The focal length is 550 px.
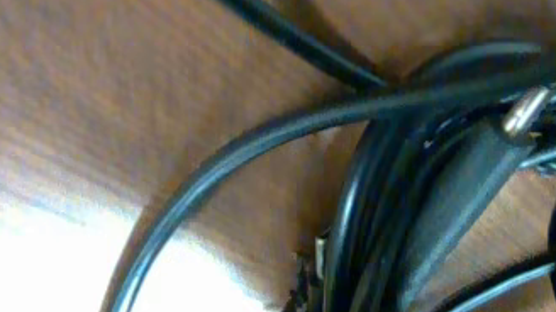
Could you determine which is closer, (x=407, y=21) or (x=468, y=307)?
(x=407, y=21)

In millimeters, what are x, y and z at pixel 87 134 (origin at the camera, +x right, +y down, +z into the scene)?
(-25, -3, 77)

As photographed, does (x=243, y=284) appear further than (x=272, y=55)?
Yes

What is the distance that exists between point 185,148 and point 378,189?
3.0cm

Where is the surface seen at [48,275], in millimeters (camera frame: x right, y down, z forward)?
(-33, 17, 86)

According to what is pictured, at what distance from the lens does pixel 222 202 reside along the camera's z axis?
0.09 m

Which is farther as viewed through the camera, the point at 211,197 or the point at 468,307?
the point at 468,307

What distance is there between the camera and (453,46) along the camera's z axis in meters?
0.08

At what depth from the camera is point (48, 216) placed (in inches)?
3.20

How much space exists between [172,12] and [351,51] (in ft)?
0.08

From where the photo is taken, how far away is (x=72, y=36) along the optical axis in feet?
0.23

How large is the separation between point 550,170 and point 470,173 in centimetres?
2.1

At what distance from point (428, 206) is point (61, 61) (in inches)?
2.25

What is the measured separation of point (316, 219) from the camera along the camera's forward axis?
0.308 feet

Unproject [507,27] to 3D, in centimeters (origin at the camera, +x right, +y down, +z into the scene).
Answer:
(3.7, -2.1, 8.4)

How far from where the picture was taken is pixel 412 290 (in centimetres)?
9.2

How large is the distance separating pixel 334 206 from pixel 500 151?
2.9cm

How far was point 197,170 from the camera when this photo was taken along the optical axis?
0.08 metres

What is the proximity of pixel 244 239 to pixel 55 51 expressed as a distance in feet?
0.13

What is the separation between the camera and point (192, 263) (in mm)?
92

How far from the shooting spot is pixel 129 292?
0.09 meters
